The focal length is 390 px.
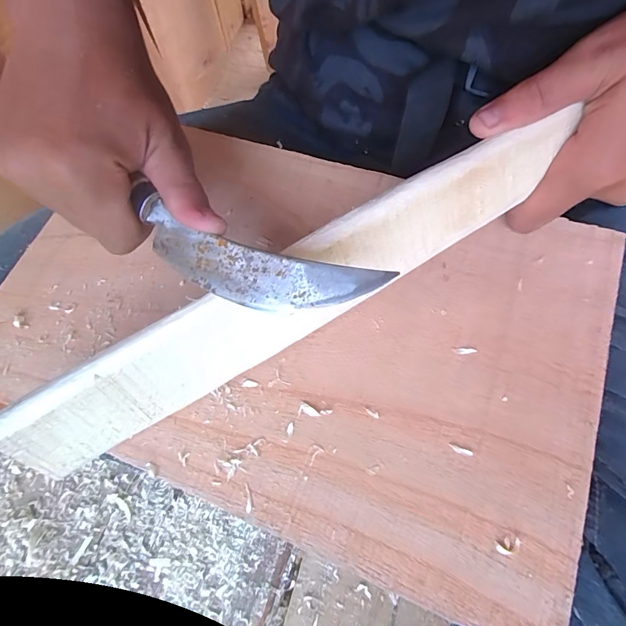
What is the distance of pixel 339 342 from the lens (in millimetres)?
206

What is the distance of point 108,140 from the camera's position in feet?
0.516

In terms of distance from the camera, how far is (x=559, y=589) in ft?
0.527

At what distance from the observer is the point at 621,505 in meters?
0.178

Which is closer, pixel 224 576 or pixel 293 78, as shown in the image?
pixel 293 78

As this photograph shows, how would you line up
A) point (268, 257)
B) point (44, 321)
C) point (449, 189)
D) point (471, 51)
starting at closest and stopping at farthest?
1. point (268, 257)
2. point (449, 189)
3. point (471, 51)
4. point (44, 321)

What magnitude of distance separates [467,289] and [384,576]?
0.139m

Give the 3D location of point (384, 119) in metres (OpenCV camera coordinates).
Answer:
(0.046, -0.126, 0.254)

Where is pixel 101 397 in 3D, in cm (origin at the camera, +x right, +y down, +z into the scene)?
(-9.0, 3.5, 16.7)

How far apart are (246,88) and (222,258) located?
0.575m

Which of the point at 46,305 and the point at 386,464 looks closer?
the point at 386,464

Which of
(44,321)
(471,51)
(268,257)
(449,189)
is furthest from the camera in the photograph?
(44,321)

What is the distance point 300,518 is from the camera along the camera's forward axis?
177 mm

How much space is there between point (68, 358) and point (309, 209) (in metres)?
0.160

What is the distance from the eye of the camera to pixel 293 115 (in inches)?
12.47

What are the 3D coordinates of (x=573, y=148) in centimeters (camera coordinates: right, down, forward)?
(12.0, -7.6, 18.2)

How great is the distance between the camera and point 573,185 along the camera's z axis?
0.184 metres

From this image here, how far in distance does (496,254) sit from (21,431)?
0.241 meters

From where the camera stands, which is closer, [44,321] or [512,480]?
[512,480]

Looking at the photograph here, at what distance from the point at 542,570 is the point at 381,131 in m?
0.249

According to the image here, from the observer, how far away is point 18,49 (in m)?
0.168

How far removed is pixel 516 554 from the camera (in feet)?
0.541

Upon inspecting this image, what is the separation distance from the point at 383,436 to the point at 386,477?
0.059ft
